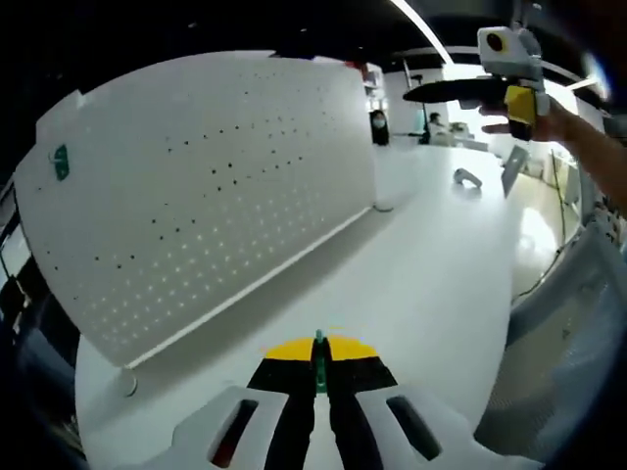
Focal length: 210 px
the bench at (431, 284) depth - 10.9 inches
distance between pixel (260, 99) and the bench at (431, 284) - 15.2 inches
pixel (302, 289) z distance from camera - 12.9 inches
depth of pixel (331, 277) - 13.3 inches
pixel (460, 334) distance from lens - 7.6 inches
estimated depth of pixel (227, 244) - 11.5 inches
pixel (185, 272) observed depth - 10.0 inches
